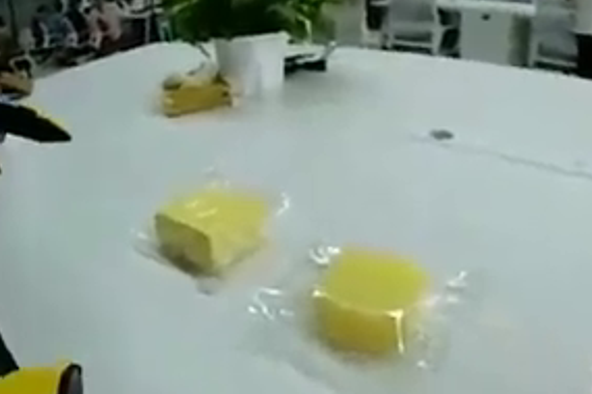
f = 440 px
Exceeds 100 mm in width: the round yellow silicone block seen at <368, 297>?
No.

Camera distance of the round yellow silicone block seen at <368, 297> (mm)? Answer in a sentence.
The camera is separated from the round yellow silicone block seen at <368, 297> by 284 mm.

